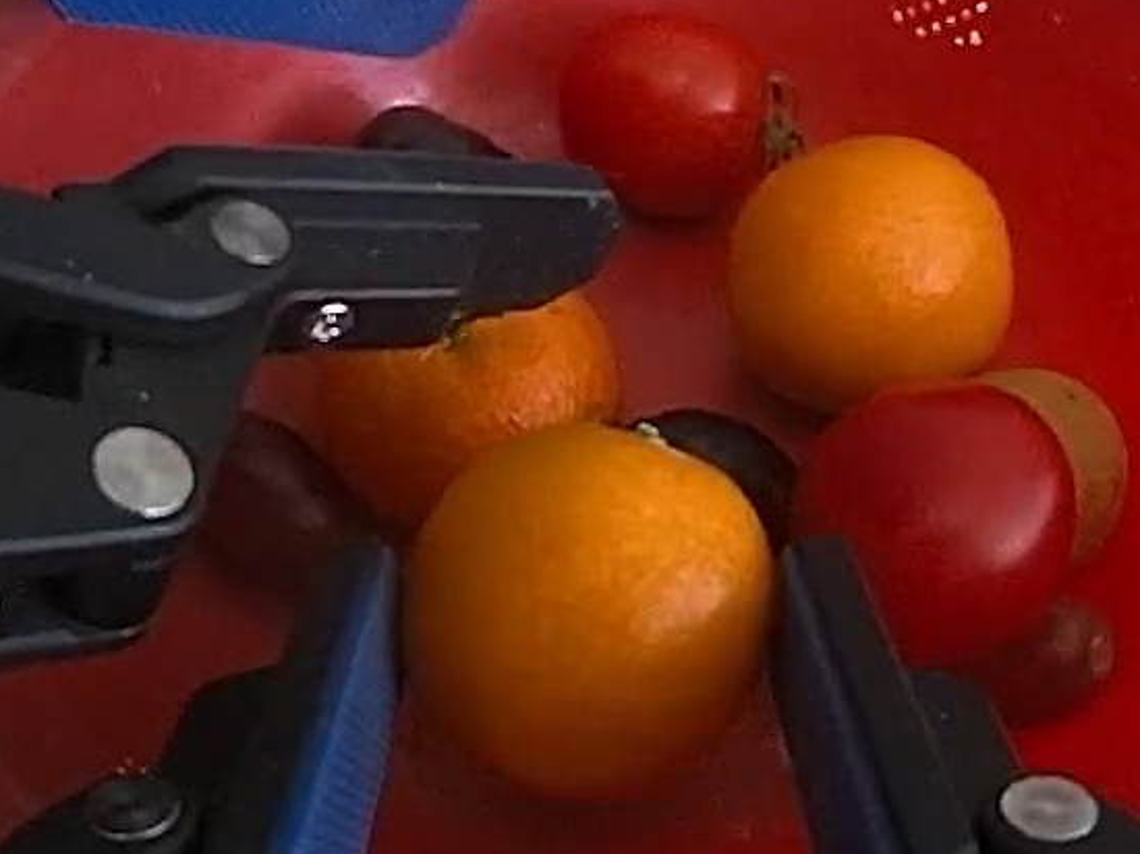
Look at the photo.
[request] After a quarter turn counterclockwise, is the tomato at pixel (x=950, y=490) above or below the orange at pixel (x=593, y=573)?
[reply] Above
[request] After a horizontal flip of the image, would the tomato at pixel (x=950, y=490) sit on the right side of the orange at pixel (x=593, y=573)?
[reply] No
